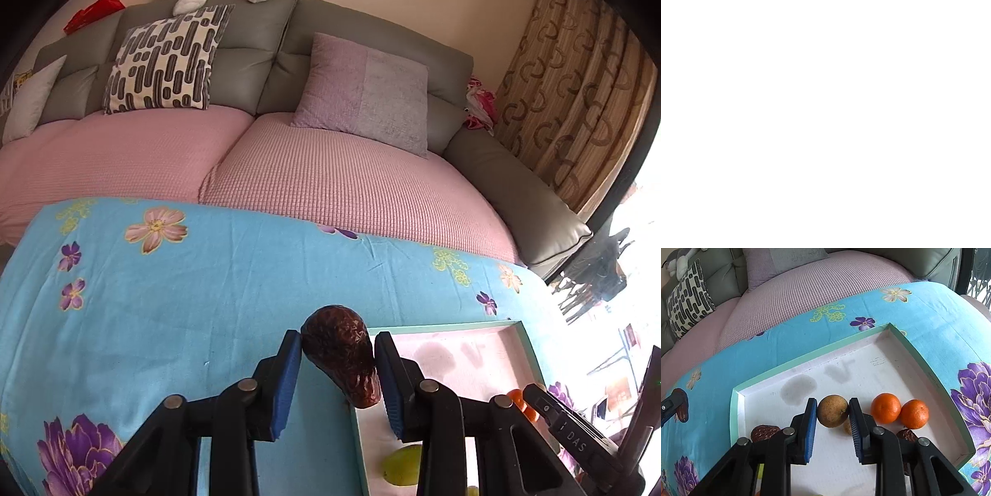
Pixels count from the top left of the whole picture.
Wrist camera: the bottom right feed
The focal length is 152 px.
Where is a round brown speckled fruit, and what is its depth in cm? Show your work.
Position in the image: (832, 410)
Endpoints: (832, 394), (832, 428)
Span in pixels = 428 - 394 = 34 px
Physical span ≈ 2.7 cm
Distance from the camera = focal length · physical span / span in pixels = 152 · 2.7 / 34 = 12.1 cm
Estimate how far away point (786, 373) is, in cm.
23.5
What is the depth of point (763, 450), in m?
0.067
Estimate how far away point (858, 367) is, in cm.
22.3
